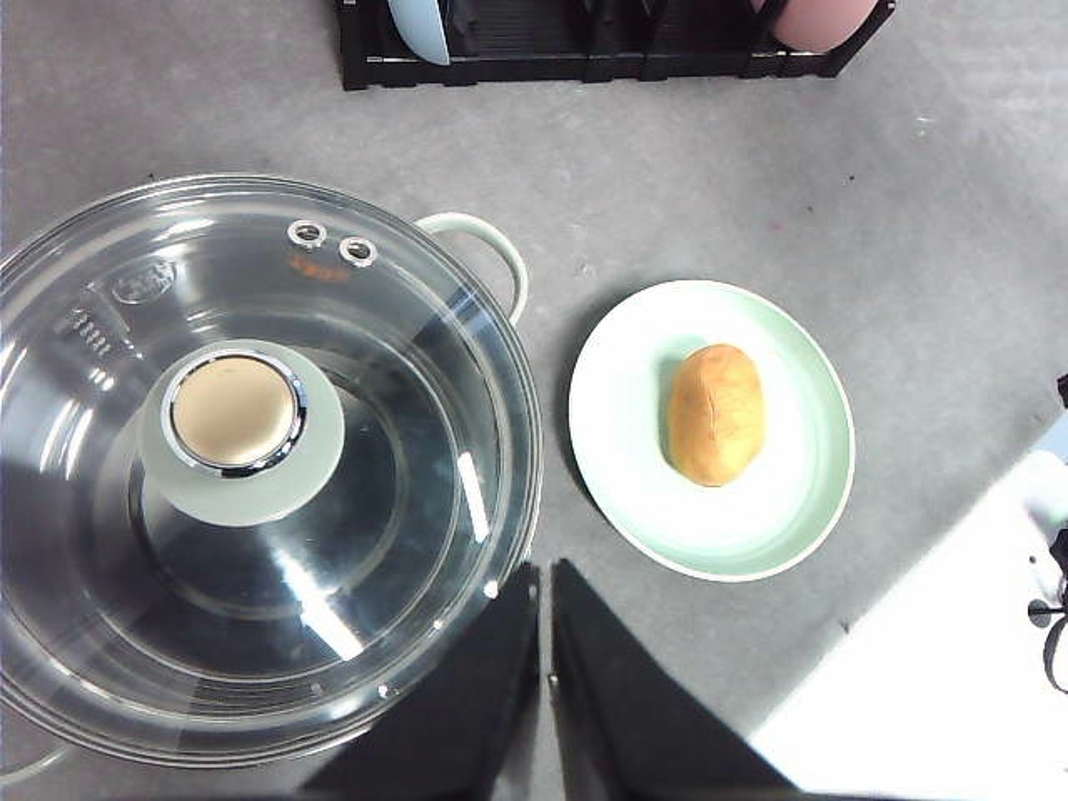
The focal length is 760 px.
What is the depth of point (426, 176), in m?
0.527
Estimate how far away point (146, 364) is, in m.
0.387
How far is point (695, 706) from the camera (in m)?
0.082
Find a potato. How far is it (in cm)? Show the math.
Pixel: (718, 396)
Edge pixels: (716, 346), (716, 486)
Apparent size = 486 − 346 = 140 px
Physical size ≈ 9.0 cm
Depth = focal length × physical size / apparent size = 760 × 9.0 / 140 = 48.9 cm
